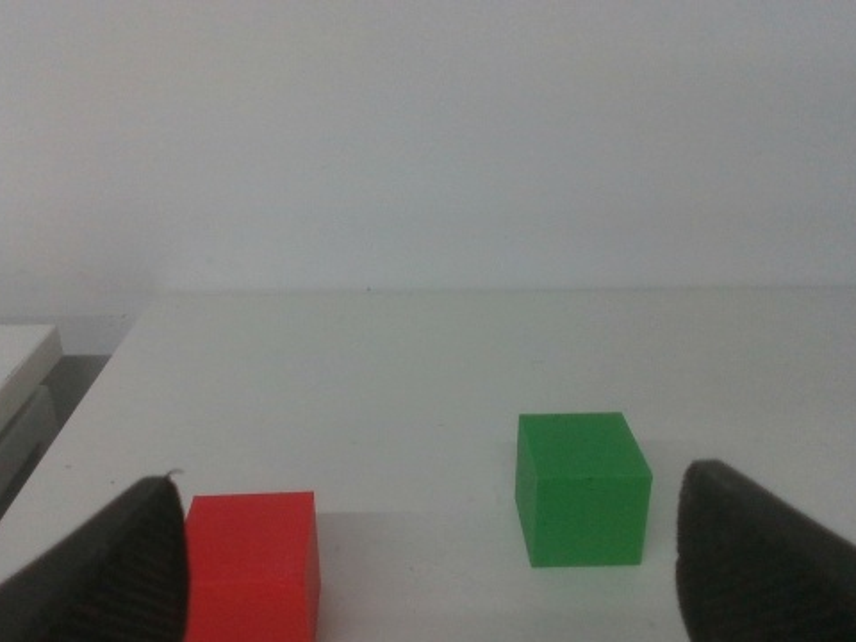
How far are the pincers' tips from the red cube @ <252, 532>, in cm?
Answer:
22.1
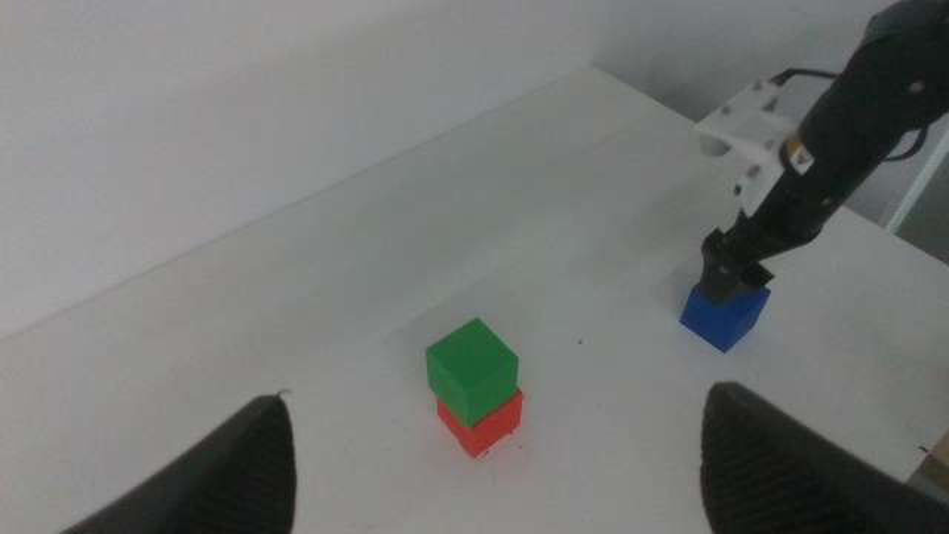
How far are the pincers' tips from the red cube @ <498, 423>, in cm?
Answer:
43.1
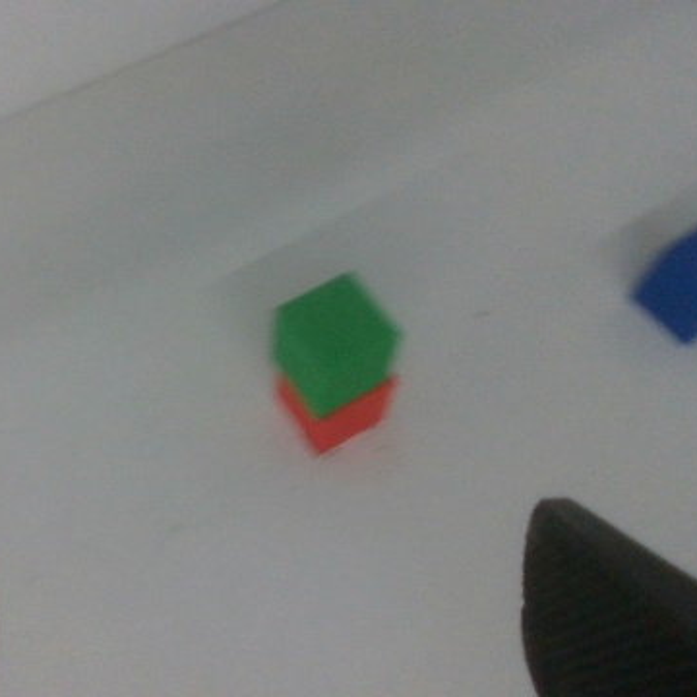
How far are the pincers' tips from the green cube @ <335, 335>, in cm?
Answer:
34.7
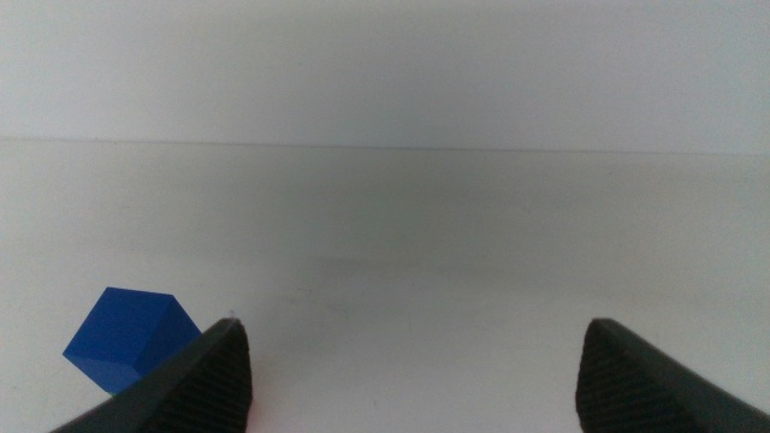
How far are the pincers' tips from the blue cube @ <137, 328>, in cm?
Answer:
29.1
